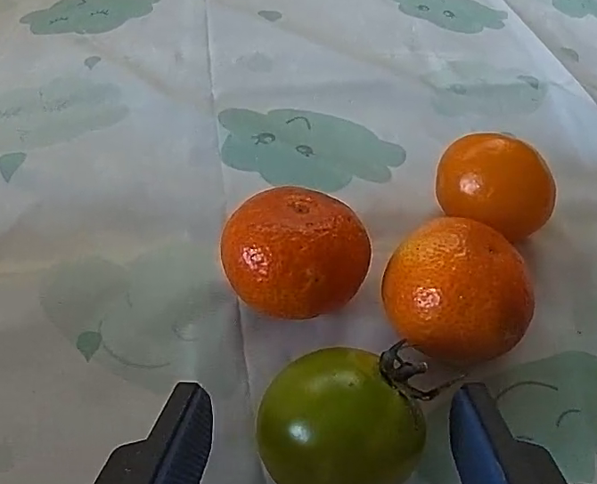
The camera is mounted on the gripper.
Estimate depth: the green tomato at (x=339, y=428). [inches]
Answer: 4.0 inches
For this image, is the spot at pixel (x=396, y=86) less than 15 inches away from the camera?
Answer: yes
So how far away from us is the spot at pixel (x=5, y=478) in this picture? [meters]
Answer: 0.117 meters
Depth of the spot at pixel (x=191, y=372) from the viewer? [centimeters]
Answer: 14.0 centimeters
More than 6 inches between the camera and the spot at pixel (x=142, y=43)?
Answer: yes
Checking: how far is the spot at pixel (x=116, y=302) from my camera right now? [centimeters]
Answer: 15.1 centimeters
